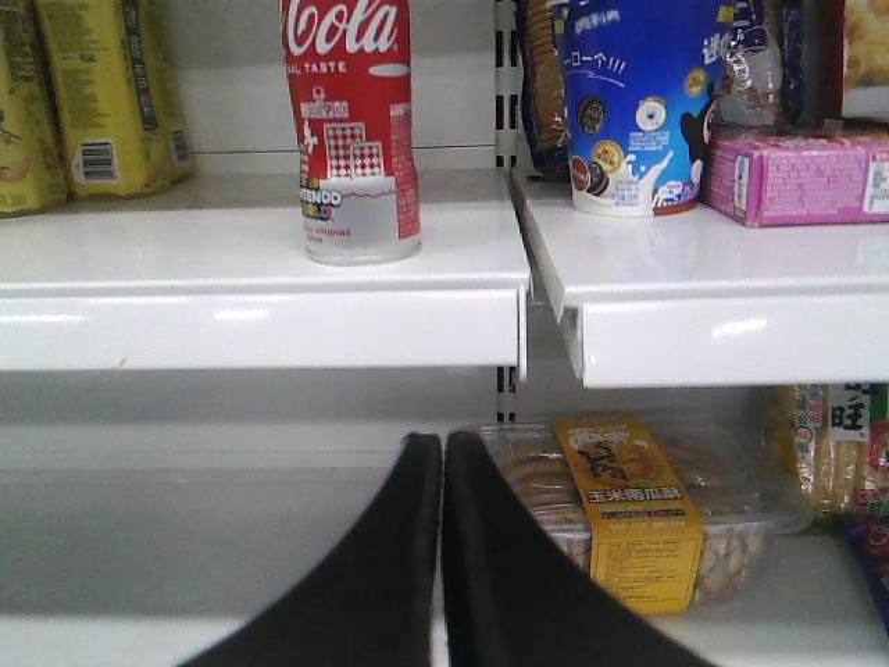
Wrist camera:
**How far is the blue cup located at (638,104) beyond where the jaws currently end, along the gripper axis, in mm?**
Close to 248 mm.

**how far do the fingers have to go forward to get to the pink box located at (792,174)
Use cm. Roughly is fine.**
21 cm along the approach axis.

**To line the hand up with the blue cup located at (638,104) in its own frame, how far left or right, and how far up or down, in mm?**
You'd move 97 mm to the right and 42 mm up.

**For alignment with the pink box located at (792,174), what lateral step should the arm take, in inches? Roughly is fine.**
Close to 6 in to the right.

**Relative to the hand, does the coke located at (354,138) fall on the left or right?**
The coke located at (354,138)? left.

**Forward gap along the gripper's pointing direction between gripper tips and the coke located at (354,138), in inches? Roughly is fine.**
The coke located at (354,138): 7 in.

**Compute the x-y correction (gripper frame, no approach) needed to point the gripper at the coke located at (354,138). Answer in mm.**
Aligning the claw with the coke located at (354,138) in the end effector's frame takes 34 mm to the left and 35 mm up.

